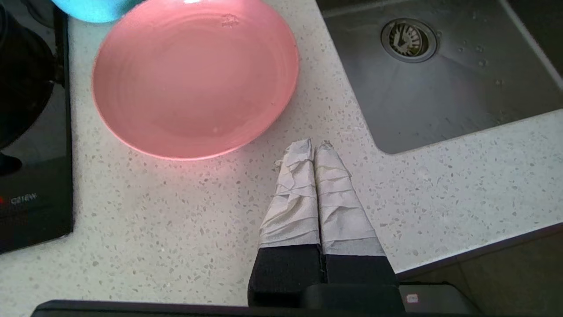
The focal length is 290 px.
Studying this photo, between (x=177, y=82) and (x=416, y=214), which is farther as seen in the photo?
(x=177, y=82)

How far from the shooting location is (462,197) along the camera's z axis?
0.253 m

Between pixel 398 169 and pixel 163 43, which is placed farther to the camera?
pixel 163 43

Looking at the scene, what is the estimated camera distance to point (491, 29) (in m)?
0.598

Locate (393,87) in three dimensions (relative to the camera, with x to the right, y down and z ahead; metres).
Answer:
(0.213, -0.143, 0.556)

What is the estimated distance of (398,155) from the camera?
27.0 centimetres

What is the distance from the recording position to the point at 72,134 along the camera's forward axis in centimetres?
27.4

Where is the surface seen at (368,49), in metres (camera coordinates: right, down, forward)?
(0.177, -0.231, 0.591)

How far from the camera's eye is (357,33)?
60.5cm

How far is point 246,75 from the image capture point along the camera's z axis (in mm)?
292

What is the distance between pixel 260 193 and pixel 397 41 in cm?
51.0

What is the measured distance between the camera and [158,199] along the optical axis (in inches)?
10.04

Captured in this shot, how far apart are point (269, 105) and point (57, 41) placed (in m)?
0.246

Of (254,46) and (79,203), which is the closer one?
(79,203)

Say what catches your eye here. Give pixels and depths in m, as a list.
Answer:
- black hob (31, 145): 0.267 m
- plate (193, 77): 0.294 m
- sink (444, 88): 0.552 m

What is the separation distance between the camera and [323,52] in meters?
0.310

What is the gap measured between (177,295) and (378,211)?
179 mm

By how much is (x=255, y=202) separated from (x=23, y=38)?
0.306 m
